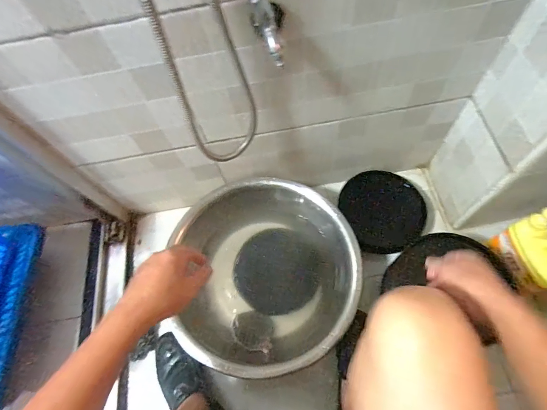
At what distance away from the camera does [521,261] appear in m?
0.69

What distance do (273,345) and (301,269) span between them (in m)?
0.19

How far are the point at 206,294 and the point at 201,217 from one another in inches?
7.86

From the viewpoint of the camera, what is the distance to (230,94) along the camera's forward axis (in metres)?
0.56

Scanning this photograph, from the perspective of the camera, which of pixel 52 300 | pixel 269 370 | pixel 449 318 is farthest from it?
pixel 52 300

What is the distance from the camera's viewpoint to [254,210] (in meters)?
0.84

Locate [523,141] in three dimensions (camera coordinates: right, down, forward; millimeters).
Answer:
(460, -118, 584)

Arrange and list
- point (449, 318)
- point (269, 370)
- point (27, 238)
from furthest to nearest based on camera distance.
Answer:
point (27, 238) > point (269, 370) > point (449, 318)

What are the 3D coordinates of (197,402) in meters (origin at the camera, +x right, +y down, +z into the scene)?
(-0.164, 0.425, 0.680)

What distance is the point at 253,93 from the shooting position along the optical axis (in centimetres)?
55.9

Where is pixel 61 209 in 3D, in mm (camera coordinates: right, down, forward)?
(-590, 14, 881)

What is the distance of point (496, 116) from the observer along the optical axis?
638mm

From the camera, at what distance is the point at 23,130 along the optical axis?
0.65 metres

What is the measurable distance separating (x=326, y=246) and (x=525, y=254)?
0.42 meters

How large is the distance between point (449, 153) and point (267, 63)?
1.871 ft

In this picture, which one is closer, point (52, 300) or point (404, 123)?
point (404, 123)

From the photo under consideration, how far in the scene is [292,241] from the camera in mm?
838

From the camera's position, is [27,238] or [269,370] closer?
[269,370]

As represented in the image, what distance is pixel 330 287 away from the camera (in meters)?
0.78

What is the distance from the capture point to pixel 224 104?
56.3 centimetres

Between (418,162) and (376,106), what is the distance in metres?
0.29

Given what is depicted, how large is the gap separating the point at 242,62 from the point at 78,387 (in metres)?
0.48

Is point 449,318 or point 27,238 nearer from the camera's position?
point 449,318
